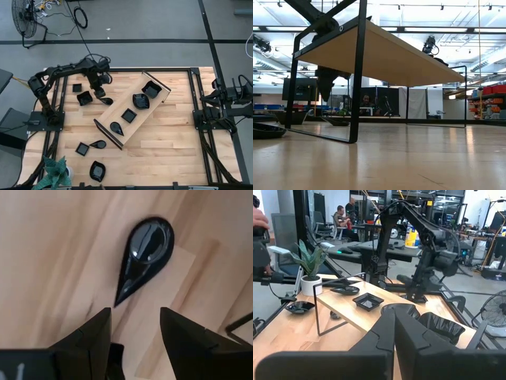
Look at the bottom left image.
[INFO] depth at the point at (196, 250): 0.194 m
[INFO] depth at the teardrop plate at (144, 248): 0.163 m
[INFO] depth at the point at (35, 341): 0.171 m
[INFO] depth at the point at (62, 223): 0.148 m
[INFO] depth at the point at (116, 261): 0.172 m
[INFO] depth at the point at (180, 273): 0.197 m
